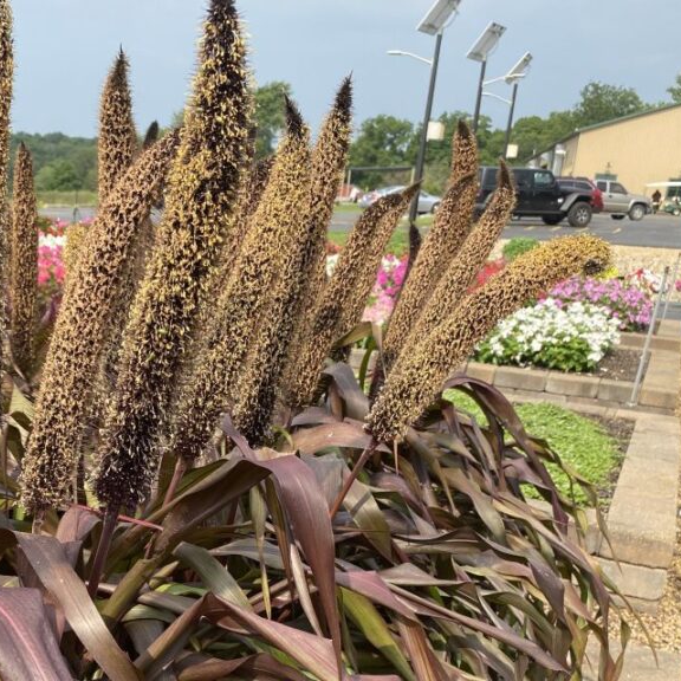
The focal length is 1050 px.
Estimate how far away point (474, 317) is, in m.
0.90
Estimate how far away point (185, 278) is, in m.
0.71
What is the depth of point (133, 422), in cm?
72.9
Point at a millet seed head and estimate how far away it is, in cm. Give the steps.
Location: (89, 333)
Edges: (32, 507), (167, 135)
Span in the image = sqrt((167 - 32)^2 + (507 - 135)^2) = 396 px
True span: about 28.0 cm
Depth = focal length * true span / span in the image = 1050 * 28.0 / 396 = 74.2 cm
